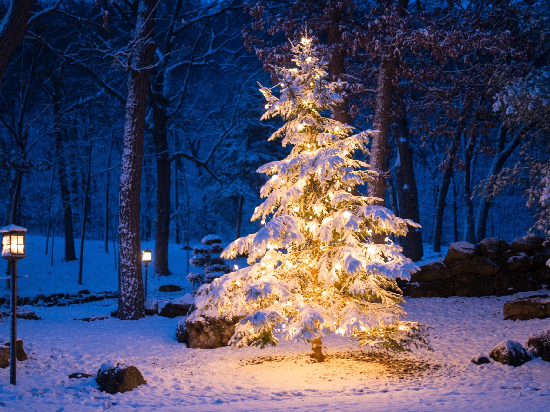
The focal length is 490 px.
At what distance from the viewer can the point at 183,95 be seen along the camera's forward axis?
70.2 feet

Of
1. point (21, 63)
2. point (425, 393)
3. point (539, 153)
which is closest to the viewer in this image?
point (425, 393)

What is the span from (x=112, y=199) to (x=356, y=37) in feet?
80.7

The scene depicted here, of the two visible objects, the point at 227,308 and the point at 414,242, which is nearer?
the point at 227,308

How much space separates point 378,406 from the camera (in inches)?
239

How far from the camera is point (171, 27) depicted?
1900 centimetres

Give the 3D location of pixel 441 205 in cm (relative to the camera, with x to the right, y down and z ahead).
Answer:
(711, -2, 2084)

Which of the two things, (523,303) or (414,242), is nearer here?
(523,303)

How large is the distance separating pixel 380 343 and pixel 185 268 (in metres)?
18.5

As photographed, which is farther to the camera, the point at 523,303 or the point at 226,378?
the point at 523,303

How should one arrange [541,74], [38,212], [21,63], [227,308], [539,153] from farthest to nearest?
[38,212] > [21,63] > [539,153] > [541,74] > [227,308]

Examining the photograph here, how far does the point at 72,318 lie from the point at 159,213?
861 centimetres

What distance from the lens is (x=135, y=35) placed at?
502 inches

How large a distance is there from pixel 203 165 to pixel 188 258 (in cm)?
580

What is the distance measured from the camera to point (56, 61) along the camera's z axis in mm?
21542

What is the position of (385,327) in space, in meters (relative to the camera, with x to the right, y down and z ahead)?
(1.68, 1.85, 7.43)

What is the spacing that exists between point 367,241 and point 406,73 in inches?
240

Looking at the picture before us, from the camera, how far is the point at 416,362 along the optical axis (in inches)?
332

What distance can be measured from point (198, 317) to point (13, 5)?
7.64 meters

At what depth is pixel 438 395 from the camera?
6548mm

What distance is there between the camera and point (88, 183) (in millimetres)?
21437

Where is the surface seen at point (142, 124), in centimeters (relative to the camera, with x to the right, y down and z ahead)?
(-338, -208, 1260)

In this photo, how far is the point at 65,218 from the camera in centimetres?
2286
